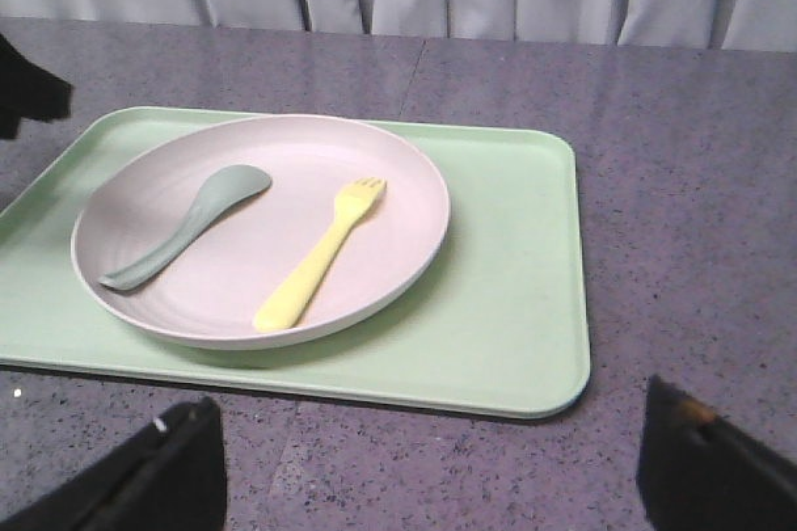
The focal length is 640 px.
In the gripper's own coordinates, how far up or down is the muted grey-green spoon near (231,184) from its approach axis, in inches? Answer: 1.2 inches down
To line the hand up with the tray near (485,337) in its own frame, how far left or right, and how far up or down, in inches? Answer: 1.3 inches right / 3.6 inches down
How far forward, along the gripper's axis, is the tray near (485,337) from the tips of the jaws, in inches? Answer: 8.7 inches
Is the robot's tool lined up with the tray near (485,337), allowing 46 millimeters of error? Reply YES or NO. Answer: NO
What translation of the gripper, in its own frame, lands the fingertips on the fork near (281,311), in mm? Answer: 80 millimeters left / 80 millimeters down / 232 millimeters forward
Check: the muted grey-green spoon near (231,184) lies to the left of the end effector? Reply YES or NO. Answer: YES
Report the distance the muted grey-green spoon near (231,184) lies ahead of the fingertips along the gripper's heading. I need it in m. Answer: 0.333 meters
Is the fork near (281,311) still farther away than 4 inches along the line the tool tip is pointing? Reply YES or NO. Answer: YES
